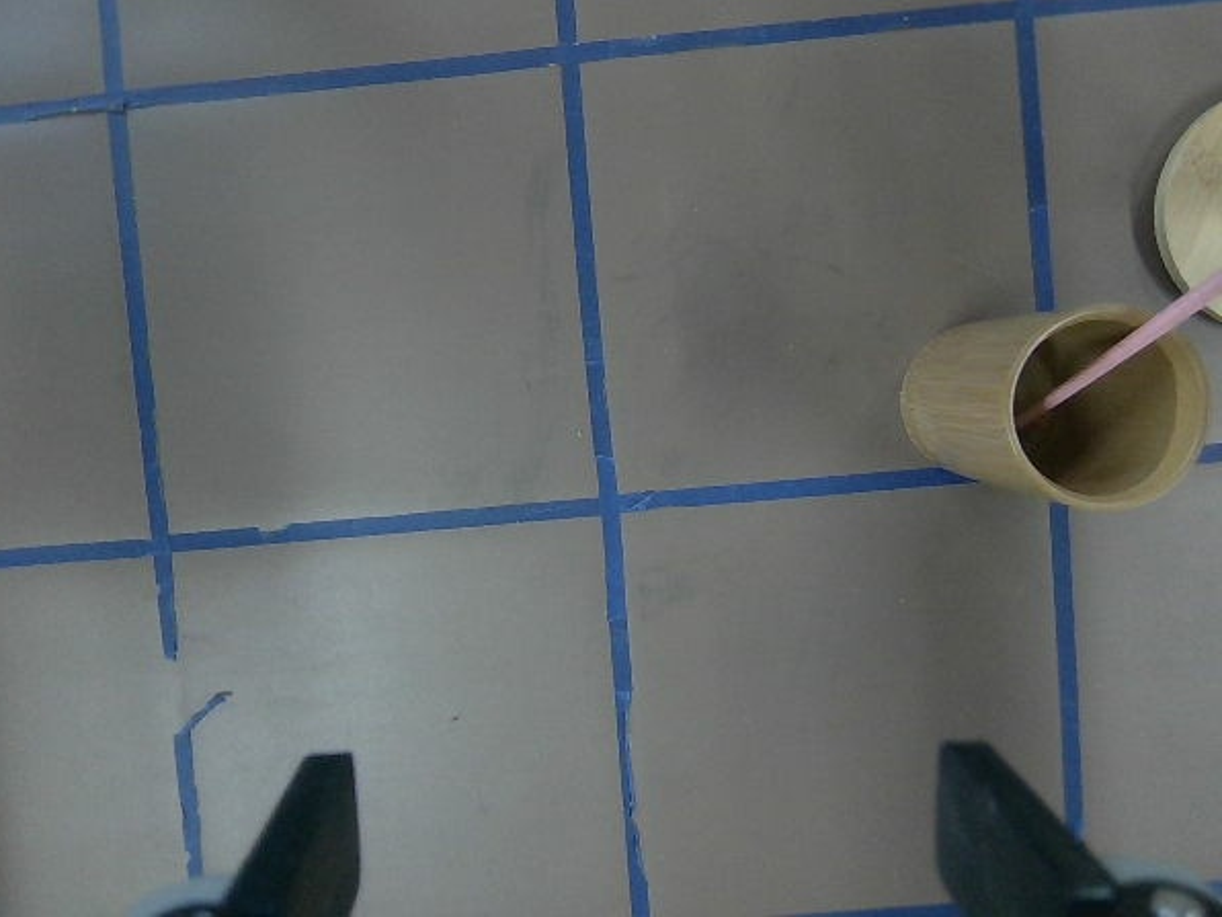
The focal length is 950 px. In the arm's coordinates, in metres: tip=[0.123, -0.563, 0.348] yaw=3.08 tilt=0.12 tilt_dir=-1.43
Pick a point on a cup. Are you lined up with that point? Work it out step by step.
Cup: pixel (1110, 450)
Where the gripper would land: (612, 537)
Gap right in the picture ≈ 0.223 m
Gap up in the picture ≈ 0.043 m
Picture right, in the arm's axes = (cos(yaw), sin(yaw)) = (cos(3.08), sin(3.08)) = (-0.998, 0.062)
Picture up, in the arm's axes = (-sin(yaw), cos(yaw)) = (-0.062, -0.998)
Move = gap right × picture right + gap up × picture up = 0.223 × (-0.998, 0.062) + 0.043 × (-0.062, -0.998) = (-0.225, -0.029) m
New position = tip + move = (0.123, -0.563) + (-0.225, -0.029) = (-0.102, -0.592) m
Distance to move = √((-0.225)² + (-0.029)²) = 0.227 m
Lined up (within 0.02 m)? 0.227 ≥ 0.02, so no
